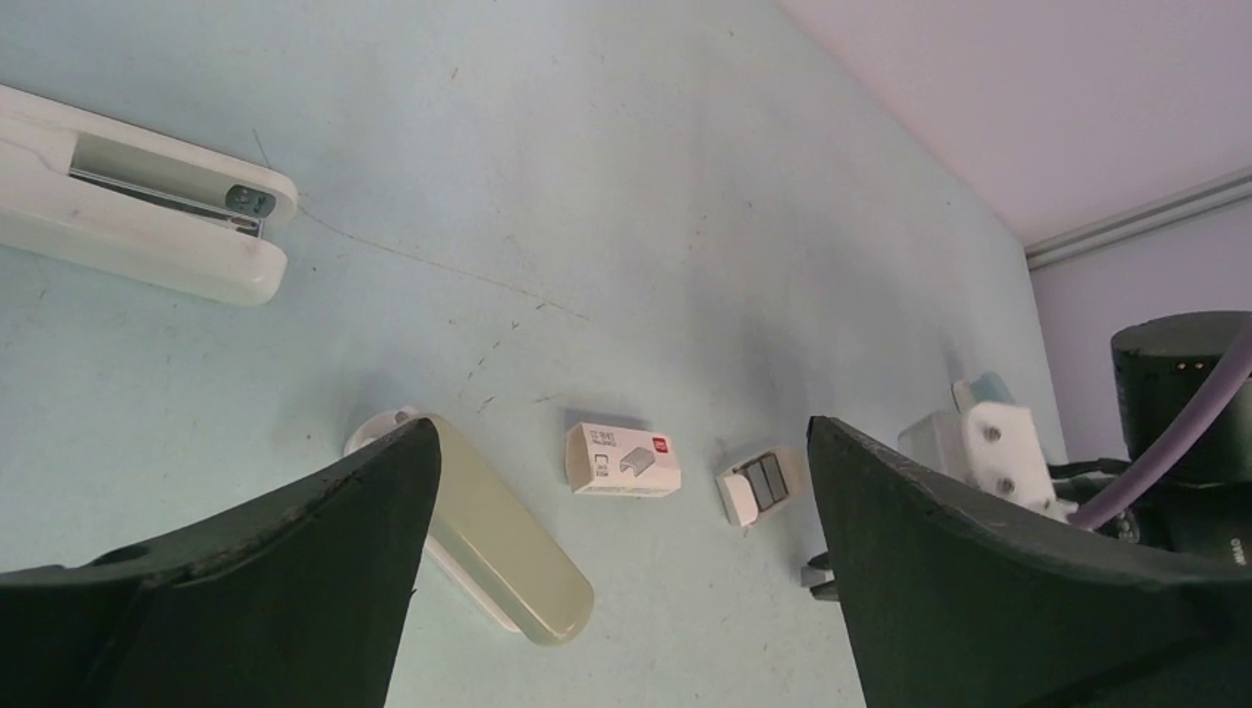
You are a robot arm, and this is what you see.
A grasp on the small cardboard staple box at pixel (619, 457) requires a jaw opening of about 3.2 centimetres.
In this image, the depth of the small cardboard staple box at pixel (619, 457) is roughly 29.6 centimetres.
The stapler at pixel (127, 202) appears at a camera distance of 19.1 centimetres.
